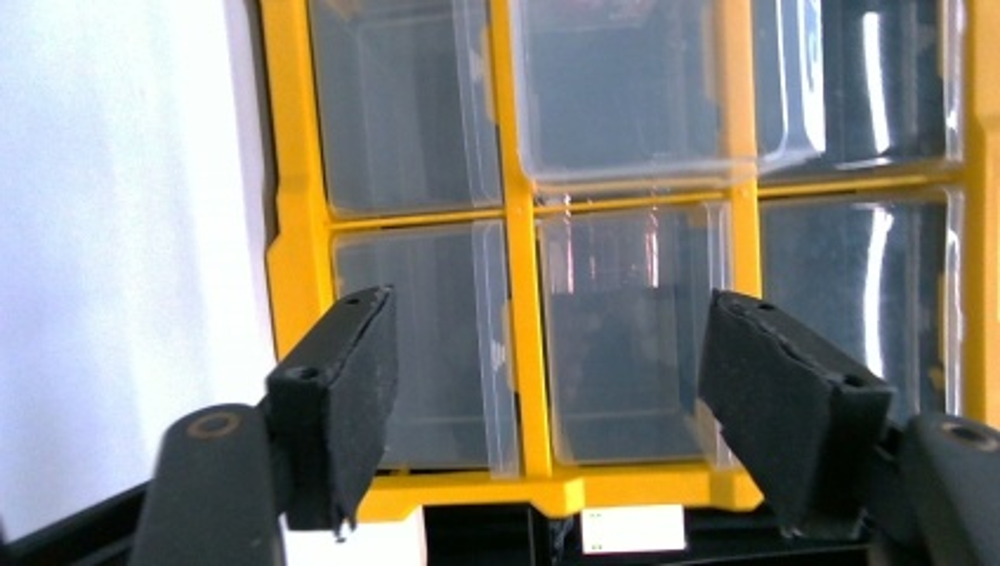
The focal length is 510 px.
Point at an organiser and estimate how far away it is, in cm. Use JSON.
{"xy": [442, 265], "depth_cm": 23.3}
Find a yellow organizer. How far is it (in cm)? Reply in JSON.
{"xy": [560, 489], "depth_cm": 22.4}
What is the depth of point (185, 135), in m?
0.182
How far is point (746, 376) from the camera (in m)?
0.088
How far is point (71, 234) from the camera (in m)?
0.135
